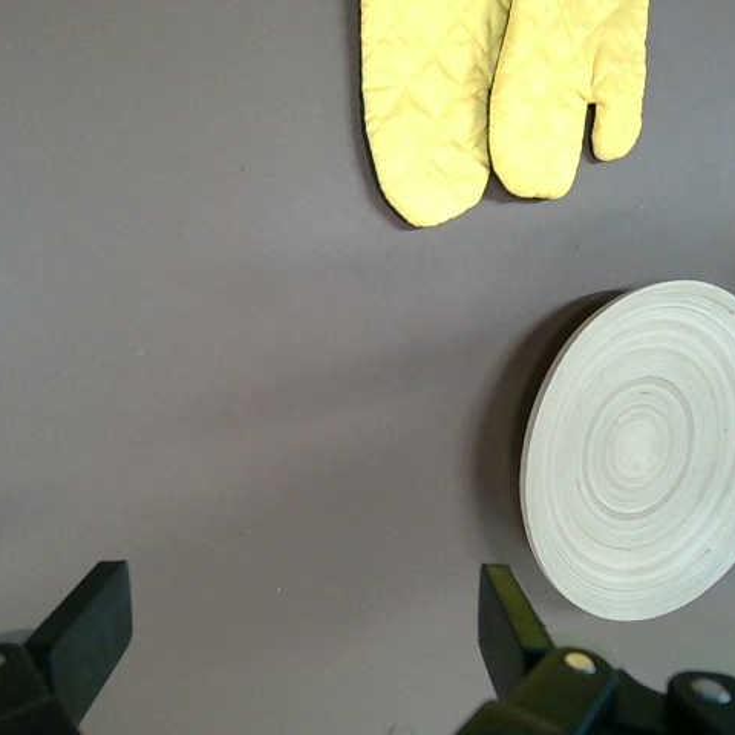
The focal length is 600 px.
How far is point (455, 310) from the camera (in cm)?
46.7
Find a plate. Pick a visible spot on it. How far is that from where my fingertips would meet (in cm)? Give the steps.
Where the fingertips would meet: at (304, 598), depth ≈ 16.4 cm
Plate: at (654, 444), depth ≈ 53.8 cm
Ahead = object depth - fingertip depth = 53.8 - 16.4 = 37.4 cm
Right of the fingertips ≈ 29.6 cm
Down from the fingertips ≈ 0.2 cm
Straight-line distance = √(ahead² + right² + down²) = √(37.4² + 29.6² + 0.2²) = 47.7 cm
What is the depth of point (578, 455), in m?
0.505
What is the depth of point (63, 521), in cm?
38.5
